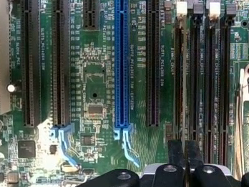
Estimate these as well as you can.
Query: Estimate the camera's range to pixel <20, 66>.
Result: 19.4 cm
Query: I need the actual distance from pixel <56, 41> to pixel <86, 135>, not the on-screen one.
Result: 6.6 cm
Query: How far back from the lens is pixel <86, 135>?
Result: 20.0 cm
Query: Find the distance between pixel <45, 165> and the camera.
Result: 20.6 cm
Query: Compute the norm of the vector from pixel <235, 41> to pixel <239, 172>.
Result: 9.1 cm
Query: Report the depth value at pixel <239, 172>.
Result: 19.2 cm
